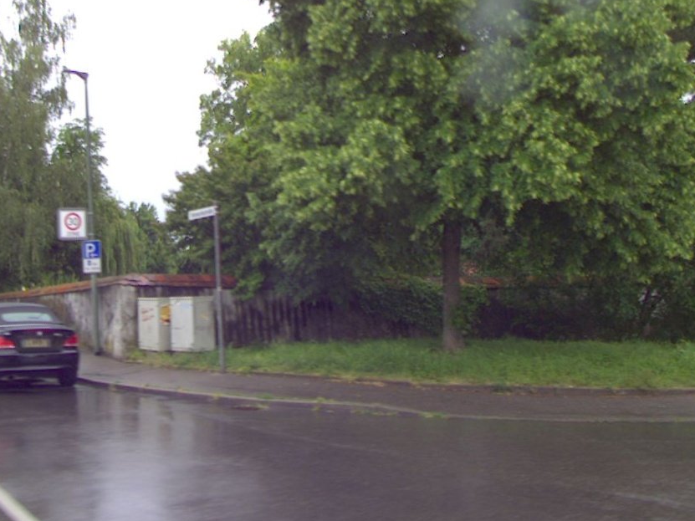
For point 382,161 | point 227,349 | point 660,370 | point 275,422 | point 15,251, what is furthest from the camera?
point 15,251

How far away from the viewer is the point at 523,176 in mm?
12377

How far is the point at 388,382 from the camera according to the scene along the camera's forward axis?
13402 mm

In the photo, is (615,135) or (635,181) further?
(635,181)

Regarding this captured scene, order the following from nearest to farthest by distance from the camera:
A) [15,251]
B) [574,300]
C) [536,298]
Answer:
[574,300] < [536,298] < [15,251]

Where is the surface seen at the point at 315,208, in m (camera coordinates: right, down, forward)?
(-0.48, -0.72, 12.22)

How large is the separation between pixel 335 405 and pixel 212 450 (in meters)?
4.68

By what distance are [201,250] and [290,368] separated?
4.57 m

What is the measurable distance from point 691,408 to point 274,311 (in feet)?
28.7

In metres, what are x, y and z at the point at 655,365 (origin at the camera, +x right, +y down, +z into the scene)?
(4.76, 1.63, 14.65)

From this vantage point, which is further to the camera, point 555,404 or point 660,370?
point 660,370

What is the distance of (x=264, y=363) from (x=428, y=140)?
448cm

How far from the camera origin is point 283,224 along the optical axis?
50.6 ft

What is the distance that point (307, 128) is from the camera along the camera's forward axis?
43.0ft

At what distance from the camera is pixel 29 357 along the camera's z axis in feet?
40.4

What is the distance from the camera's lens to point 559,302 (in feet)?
69.6

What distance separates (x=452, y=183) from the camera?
40.8 ft

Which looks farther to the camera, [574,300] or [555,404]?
[574,300]

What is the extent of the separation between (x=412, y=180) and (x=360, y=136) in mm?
1376

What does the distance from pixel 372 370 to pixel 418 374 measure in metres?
0.73

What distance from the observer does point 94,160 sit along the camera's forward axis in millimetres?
40571

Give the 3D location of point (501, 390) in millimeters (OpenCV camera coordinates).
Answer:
(2233, 1888, 13250)

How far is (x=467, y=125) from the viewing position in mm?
13151
